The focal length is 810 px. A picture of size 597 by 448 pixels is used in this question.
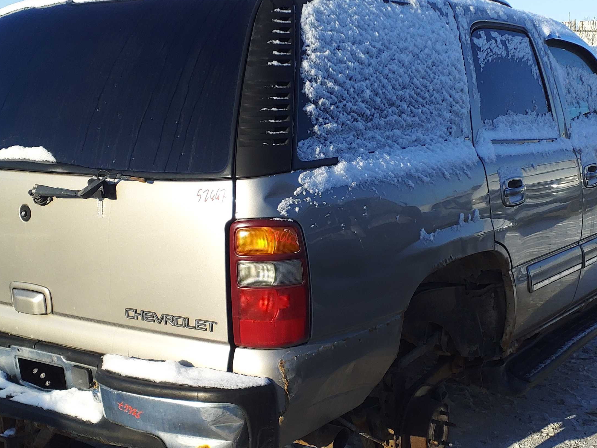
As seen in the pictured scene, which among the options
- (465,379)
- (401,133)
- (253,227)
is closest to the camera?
(253,227)

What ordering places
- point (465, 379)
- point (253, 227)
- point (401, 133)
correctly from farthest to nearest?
point (465, 379) → point (401, 133) → point (253, 227)

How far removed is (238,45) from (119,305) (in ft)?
2.88

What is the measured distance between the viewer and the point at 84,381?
2.59m

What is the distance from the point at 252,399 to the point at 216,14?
47.4 inches

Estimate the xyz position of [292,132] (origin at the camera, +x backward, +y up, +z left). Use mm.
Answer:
(-2443, 275, 19)

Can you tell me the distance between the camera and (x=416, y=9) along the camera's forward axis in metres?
3.17

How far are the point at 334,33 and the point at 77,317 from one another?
125 centimetres

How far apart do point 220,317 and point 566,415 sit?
263cm

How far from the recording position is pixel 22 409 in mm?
2596

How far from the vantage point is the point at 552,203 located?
3761mm

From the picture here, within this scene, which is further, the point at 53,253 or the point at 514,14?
the point at 514,14

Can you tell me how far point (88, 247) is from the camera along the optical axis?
2546mm

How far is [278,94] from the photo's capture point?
2.43 metres

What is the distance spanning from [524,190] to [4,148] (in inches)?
82.9

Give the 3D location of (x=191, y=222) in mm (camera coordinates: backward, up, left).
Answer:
(-2342, 5, 308)

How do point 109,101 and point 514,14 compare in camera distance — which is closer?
point 109,101

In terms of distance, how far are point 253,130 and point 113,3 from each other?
88 cm

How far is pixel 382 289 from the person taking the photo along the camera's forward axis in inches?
104

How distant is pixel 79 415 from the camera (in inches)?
98.2

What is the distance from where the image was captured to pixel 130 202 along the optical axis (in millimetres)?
2442

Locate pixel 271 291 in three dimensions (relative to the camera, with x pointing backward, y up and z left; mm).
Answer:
(-2321, -193, 76)
